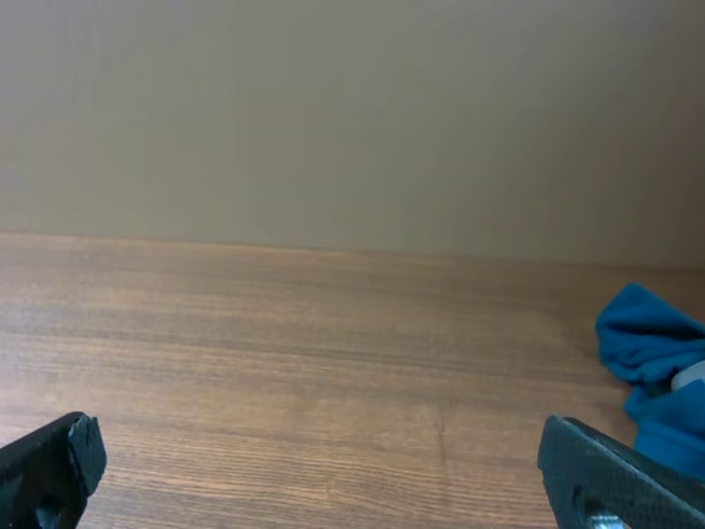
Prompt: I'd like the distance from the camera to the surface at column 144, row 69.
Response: 525 mm

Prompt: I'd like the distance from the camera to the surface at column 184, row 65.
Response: 523 mm

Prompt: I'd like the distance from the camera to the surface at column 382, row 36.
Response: 508 mm

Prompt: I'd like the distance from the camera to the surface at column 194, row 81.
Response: 532 mm

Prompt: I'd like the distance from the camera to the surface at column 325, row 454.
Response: 325 mm

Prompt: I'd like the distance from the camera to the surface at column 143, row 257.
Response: 581 mm

